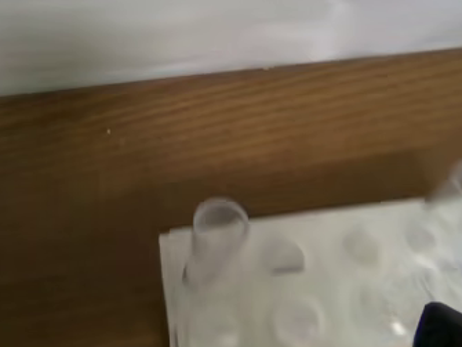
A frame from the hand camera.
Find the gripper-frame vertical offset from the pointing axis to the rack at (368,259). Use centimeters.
3.1 down
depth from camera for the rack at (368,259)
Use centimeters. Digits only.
16.7
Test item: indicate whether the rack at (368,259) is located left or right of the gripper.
right
